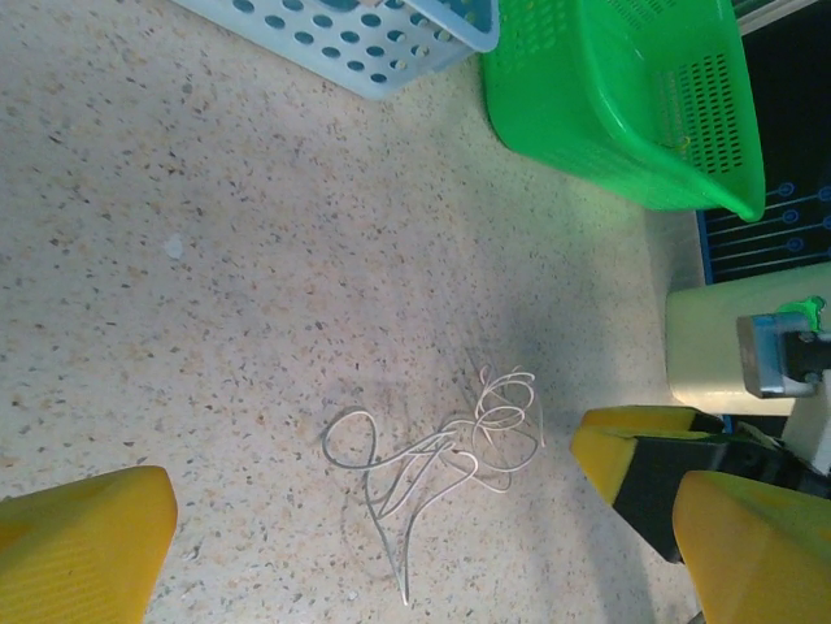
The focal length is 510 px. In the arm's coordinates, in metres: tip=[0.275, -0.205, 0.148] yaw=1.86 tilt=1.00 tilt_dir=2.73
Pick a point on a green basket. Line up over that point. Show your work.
Green basket: pixel (581, 109)
Spot straight below the gripper: (166, 460)
Error right in the picture ≈ 0.183 m
Error up in the picture ≈ 0.195 m
Picture right, in the arm's axes = (cos(yaw), sin(yaw)) = (cos(1.86), sin(1.86)) = (-0.285, 0.958)
Picture up, in the arm's axes = (-sin(yaw), cos(yaw)) = (-0.958, -0.285)
Move = error right × picture right + error up × picture up = 0.183 × (-0.285, 0.958) + 0.195 × (-0.958, -0.285) = (-0.239, 0.120) m
Goal = tip + move = (0.275, -0.205) + (-0.239, 0.120) = (0.036, -0.085) m
Length of the move = √((-0.239)² + 0.120²) = 0.267 m
Lined up before moving (within 0.02 m)? 0.267 ≥ 0.02, so no
